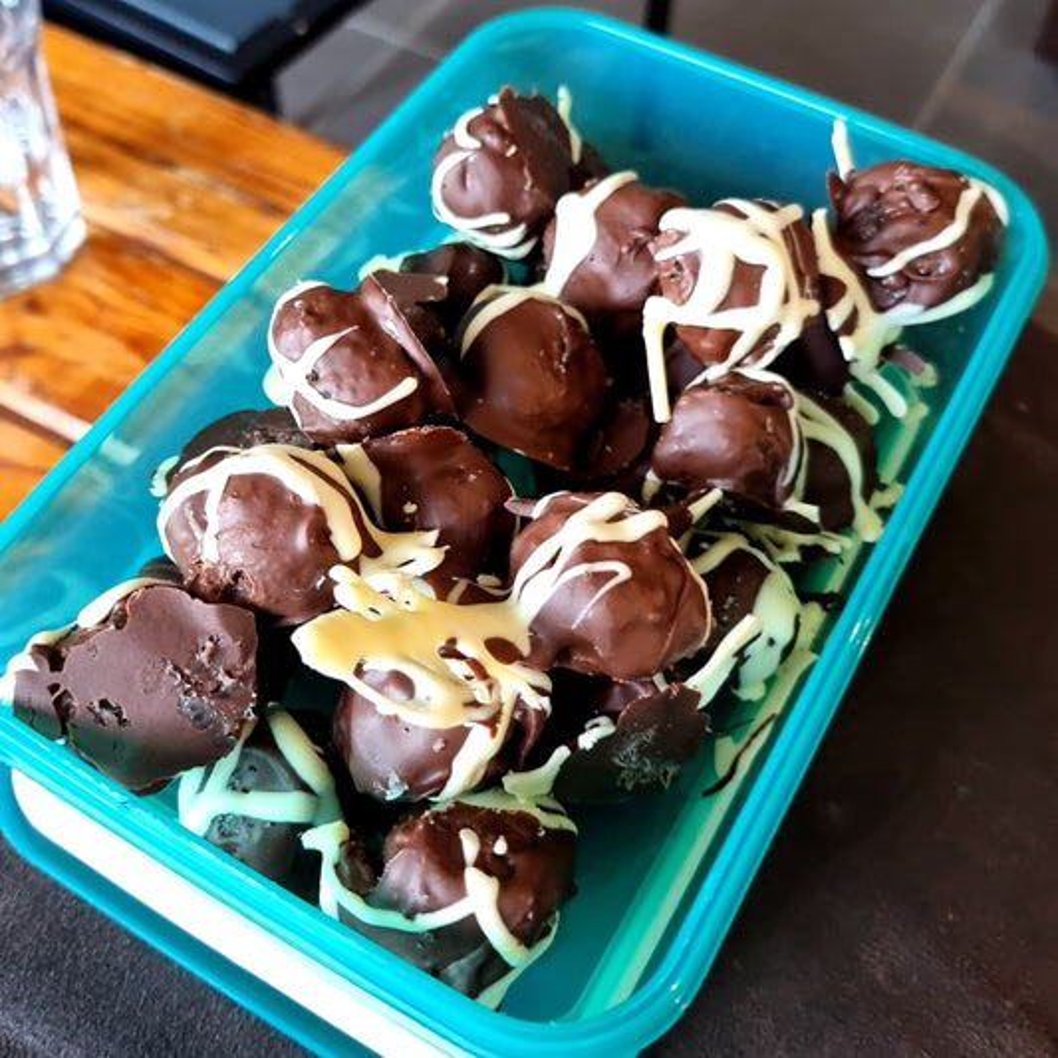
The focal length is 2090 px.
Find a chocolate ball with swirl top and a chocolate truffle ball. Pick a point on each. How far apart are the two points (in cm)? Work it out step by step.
Chocolate ball with swirl top: at (266, 529), depth: about 34.8 cm
Chocolate truffle ball: at (459, 888), depth: about 34.0 cm
Difference in the image plane: about 6.7 cm
Depth difference = 34.8 - 34.0 = 0.8 cm
Straight-line distance = sqrt(difference in the image plane^2 + depth difference^2) = sqrt(6.7^2 + 0.8^2) = 6.7 cm
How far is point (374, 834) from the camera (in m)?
0.372
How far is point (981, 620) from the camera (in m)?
0.457
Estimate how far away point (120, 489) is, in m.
0.403
